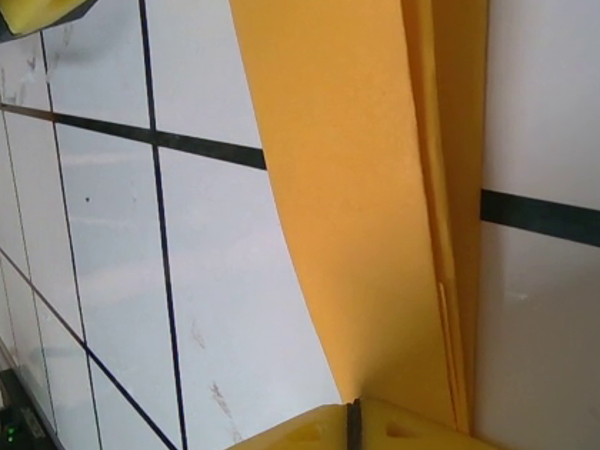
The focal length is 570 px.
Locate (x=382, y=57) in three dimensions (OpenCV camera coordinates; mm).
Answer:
(10, -20, 67)

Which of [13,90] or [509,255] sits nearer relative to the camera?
[509,255]

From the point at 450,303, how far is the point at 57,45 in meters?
0.185

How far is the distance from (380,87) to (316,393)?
65mm

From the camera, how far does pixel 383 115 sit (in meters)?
0.070

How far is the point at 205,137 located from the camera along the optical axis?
12.8 centimetres

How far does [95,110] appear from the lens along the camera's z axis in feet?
0.607

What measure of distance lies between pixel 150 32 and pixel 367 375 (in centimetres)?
9.9

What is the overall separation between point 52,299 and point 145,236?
0.151 metres

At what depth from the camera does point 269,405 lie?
12.6 centimetres

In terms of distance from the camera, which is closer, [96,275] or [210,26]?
[210,26]

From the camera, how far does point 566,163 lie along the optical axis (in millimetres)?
60

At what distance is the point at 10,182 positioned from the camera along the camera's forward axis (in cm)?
32.7

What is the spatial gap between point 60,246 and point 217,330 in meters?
0.146

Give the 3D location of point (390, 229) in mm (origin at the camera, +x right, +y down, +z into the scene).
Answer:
(12, 1, 75)

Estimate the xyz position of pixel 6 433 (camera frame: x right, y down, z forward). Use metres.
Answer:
(-0.200, 0.143, 0.399)

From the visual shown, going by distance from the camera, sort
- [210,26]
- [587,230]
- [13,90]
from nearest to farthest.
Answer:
[587,230]
[210,26]
[13,90]

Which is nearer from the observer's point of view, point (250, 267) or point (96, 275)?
point (250, 267)

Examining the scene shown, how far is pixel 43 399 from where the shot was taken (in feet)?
1.234

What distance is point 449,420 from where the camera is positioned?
78 millimetres

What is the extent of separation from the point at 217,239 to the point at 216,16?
0.048m

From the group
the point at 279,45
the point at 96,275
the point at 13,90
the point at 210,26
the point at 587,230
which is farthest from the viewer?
the point at 13,90

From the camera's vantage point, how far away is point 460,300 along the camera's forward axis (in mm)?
72
